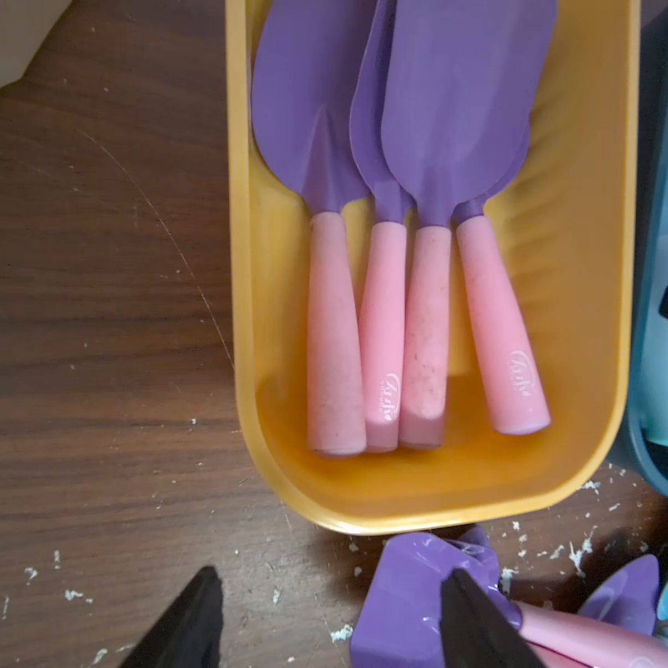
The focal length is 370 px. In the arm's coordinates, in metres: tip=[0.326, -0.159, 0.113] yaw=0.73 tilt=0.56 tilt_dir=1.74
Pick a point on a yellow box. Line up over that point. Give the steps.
Yellow box: pixel (563, 212)
Where the gripper would land: (297, 511)
Gap right in the picture ≈ 0.138 m
Gap up in the picture ≈ 0.112 m
Picture right, in the arm's axes = (cos(yaw), sin(yaw)) = (cos(0.73), sin(0.73)) = (0.745, 0.667)
Picture up, in the arm's axes = (-sin(yaw), cos(yaw)) = (-0.667, 0.745)
Move = gap right * picture right + gap up * picture up = 0.138 * (0.745, 0.667) + 0.112 * (-0.667, 0.745) = (0.028, 0.175) m
Target = tip + move = (0.326, -0.159) + (0.028, 0.175) = (0.354, 0.016) m
Distance to move = sqrt(0.028^2 + 0.175^2) = 0.177 m
Already lined up (within 0.02 m)? 0.177 >= 0.02, so no
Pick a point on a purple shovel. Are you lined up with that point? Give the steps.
Purple shovel: pixel (467, 49)
Where the gripper would land: (297, 511)
Gap right in the picture ≈ 0.086 m
Gap up in the picture ≈ 0.179 m
Picture right, in the arm's axes = (cos(yaw), sin(yaw)) = (cos(0.73), sin(0.73)) = (0.745, 0.667)
Picture up, in the arm's axes = (-sin(yaw), cos(yaw)) = (-0.667, 0.745)
Move = gap right * picture right + gap up * picture up = 0.086 * (0.745, 0.667) + 0.179 * (-0.667, 0.745) = (-0.055, 0.191) m
Target = tip + move = (0.326, -0.159) + (-0.055, 0.191) = (0.271, 0.032) m
Distance to move = sqrt((-0.055)^2 + 0.191^2) = 0.199 m
Lined up (within 0.02 m)? 0.199 >= 0.02, so no
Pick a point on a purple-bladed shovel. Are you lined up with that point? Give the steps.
Purple-bladed shovel: pixel (314, 33)
Where the gripper would land: (297, 511)
Gap right in the picture ≈ 0.019 m
Gap up in the picture ≈ 0.183 m
Picture right, in the arm's axes = (cos(yaw), sin(yaw)) = (cos(0.73), sin(0.73)) = (0.745, 0.667)
Picture up, in the arm's axes = (-sin(yaw), cos(yaw)) = (-0.667, 0.745)
Move = gap right * picture right + gap up * picture up = 0.019 * (0.745, 0.667) + 0.183 * (-0.667, 0.745) = (-0.108, 0.149) m
Target = tip + move = (0.326, -0.159) + (-0.108, 0.149) = (0.218, -0.010) m
Distance to move = sqrt((-0.108)^2 + 0.149^2) = 0.184 m
Lined up (within 0.02 m)? 0.184 >= 0.02, so no
